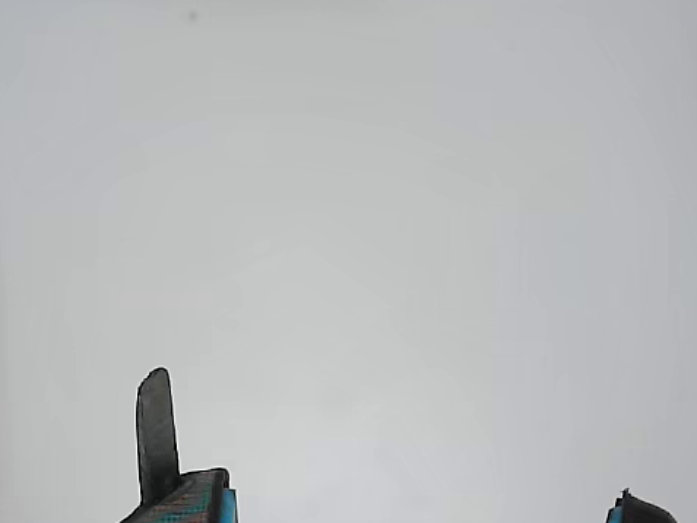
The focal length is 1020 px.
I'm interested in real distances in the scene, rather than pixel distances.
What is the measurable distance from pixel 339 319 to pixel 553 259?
72 millimetres

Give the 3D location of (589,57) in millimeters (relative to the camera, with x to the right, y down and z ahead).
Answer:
(91, -77, 361)

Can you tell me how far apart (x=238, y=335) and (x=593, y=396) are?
111 mm

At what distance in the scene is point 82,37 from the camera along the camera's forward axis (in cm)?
36.3

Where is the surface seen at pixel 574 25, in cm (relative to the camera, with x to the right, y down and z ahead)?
(8.7, -9.1, 36.8)

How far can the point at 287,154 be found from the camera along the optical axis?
339 millimetres

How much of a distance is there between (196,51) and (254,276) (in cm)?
9.6

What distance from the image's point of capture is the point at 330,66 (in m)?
0.356

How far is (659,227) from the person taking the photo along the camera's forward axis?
328mm

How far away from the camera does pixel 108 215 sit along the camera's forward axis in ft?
1.074

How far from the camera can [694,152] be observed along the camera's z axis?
343 millimetres

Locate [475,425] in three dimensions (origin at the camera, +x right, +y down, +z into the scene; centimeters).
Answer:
(3.8, 4.9, 29.5)

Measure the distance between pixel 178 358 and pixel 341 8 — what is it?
150mm

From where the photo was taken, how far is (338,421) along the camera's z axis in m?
0.296

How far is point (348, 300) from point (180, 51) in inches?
4.62

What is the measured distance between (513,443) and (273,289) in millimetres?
88

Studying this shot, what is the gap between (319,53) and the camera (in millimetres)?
359

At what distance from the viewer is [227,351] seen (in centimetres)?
30.6
